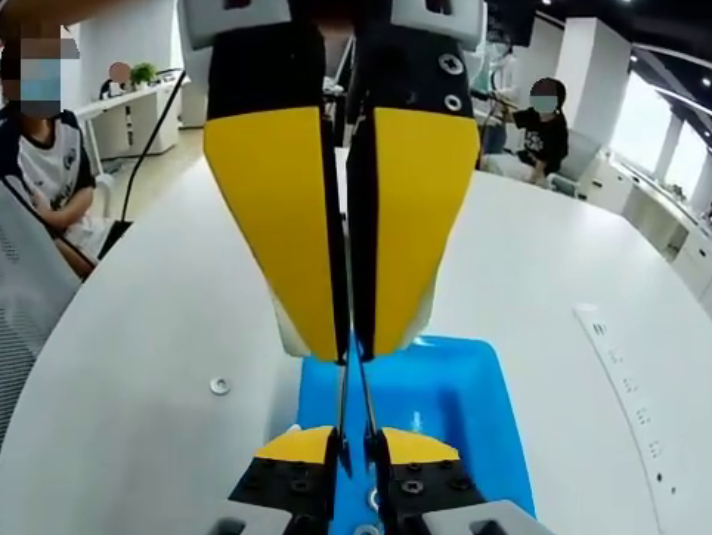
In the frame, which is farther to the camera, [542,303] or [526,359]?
[542,303]

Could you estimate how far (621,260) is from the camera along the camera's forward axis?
45.6 centimetres

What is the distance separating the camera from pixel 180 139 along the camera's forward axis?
3.059m

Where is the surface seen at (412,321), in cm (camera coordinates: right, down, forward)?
(1.1, 1.0, 6.0)

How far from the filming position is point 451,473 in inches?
2.73

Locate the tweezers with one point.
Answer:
(346, 371)

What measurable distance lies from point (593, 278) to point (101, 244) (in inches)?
41.87

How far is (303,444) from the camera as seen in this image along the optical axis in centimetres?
8.6

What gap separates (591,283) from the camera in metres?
0.369

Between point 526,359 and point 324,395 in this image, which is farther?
point 526,359

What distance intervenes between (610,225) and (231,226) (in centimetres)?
85.3

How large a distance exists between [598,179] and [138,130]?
15.829 feet

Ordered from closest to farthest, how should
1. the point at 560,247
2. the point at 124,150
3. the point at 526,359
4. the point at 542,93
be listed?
1. the point at 526,359
2. the point at 560,247
3. the point at 542,93
4. the point at 124,150

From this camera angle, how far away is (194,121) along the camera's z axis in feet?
10.896

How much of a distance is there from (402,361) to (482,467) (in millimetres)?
89

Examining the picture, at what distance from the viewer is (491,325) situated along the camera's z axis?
0.913ft

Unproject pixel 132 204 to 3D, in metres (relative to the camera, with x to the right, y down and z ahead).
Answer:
(-1.629, -0.488, 1.829)

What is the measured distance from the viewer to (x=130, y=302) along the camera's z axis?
0.240 m
